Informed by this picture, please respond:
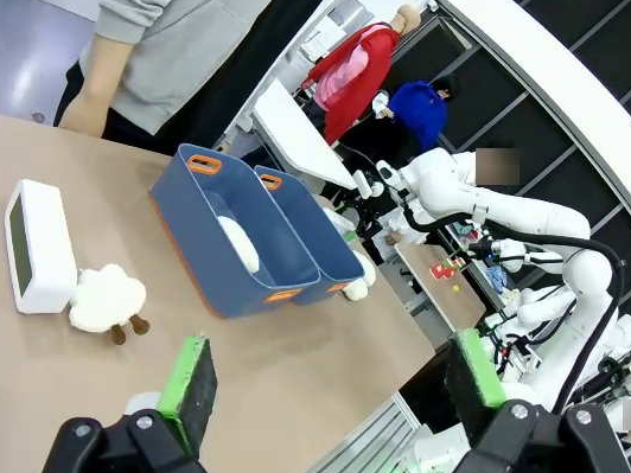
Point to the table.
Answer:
(275, 394)

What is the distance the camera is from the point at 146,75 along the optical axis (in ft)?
2.302

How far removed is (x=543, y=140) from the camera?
3.831 meters

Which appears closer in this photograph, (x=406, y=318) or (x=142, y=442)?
(x=142, y=442)

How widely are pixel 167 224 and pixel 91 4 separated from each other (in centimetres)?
291.4

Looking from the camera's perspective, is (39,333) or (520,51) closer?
(39,333)

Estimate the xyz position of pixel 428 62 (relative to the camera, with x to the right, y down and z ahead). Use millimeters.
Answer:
(1250, -1942, 4410)

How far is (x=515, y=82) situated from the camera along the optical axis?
393.6 centimetres

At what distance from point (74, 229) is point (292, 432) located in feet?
1.287

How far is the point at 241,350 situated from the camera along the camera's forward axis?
590mm

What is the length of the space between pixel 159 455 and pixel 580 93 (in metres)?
4.464

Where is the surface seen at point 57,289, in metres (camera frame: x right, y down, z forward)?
(-0.241, 0.050, 0.350)

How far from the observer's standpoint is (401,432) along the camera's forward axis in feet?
3.337

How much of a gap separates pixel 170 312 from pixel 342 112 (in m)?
2.097

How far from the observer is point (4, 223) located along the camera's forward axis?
0.399 m

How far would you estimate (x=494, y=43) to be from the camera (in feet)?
12.652

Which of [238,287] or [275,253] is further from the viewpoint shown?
[275,253]

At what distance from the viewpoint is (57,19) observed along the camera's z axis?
2204mm
